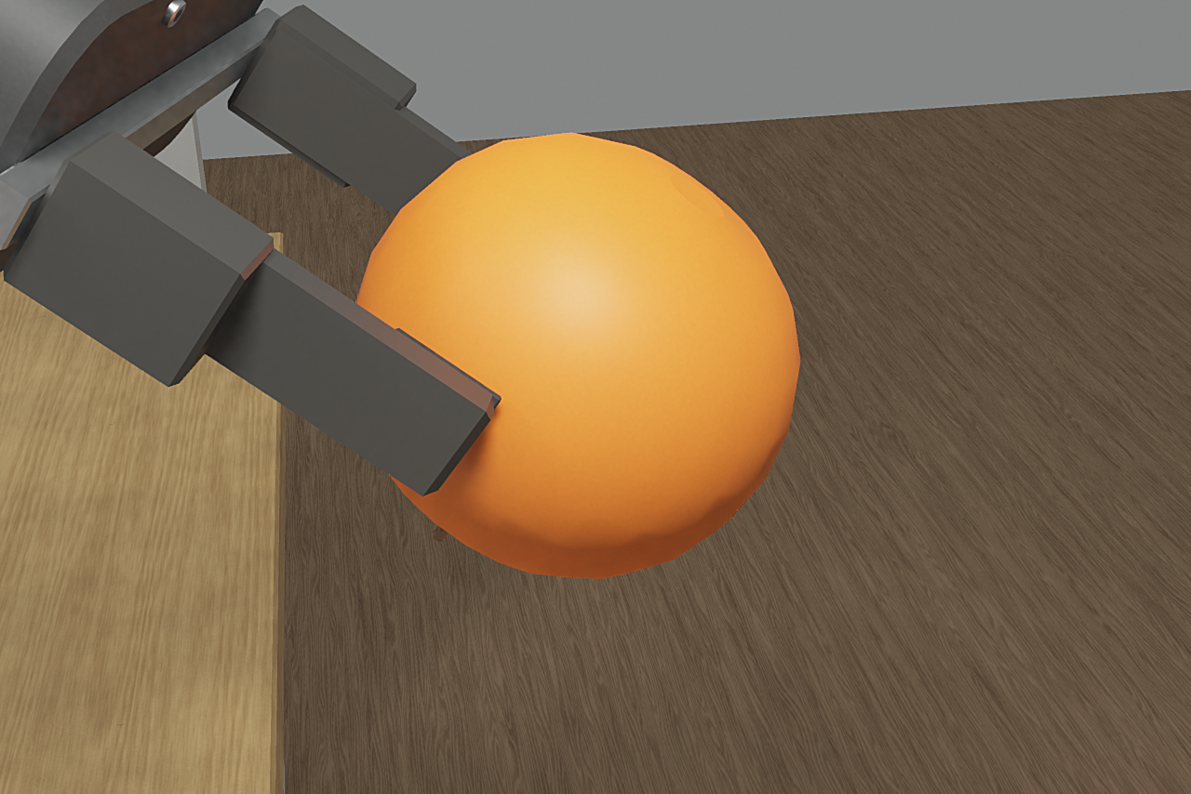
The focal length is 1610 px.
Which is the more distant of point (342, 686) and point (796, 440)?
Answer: point (796, 440)
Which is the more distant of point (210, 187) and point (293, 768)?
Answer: point (210, 187)
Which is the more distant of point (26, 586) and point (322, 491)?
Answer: point (322, 491)
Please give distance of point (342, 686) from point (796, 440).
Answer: 1.0 m
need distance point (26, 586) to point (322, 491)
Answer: 1.9 m
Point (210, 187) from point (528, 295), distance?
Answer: 4.0 m
